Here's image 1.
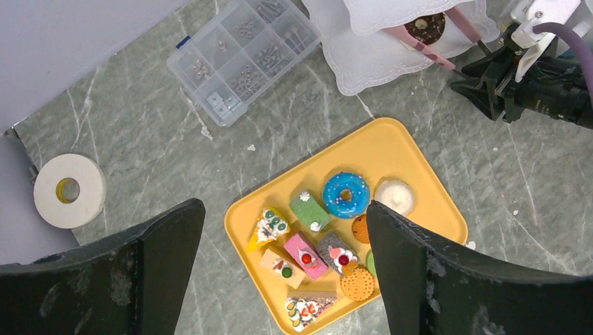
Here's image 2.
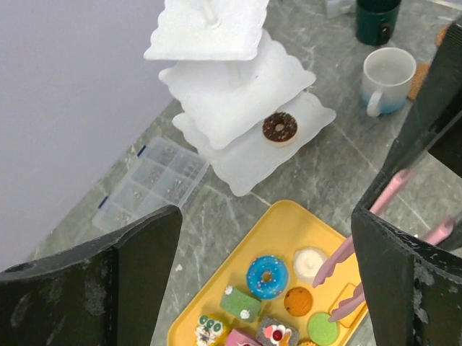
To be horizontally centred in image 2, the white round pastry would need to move left.
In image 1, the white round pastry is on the right.
